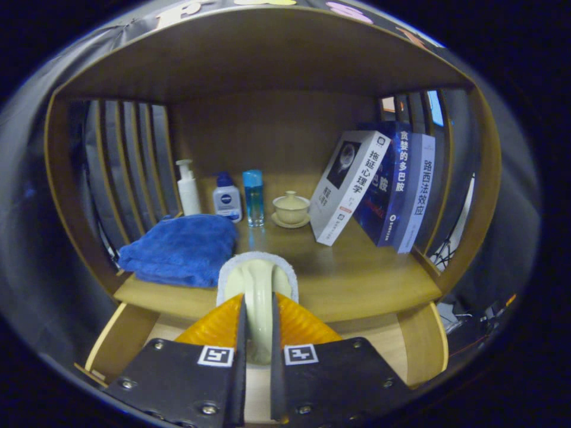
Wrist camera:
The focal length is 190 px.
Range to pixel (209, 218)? Estimated at 34.8 cm.
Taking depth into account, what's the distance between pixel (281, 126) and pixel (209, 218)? It comes to 30.0 cm.
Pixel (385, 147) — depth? Estimated at 28.8 cm.
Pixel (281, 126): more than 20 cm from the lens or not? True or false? true
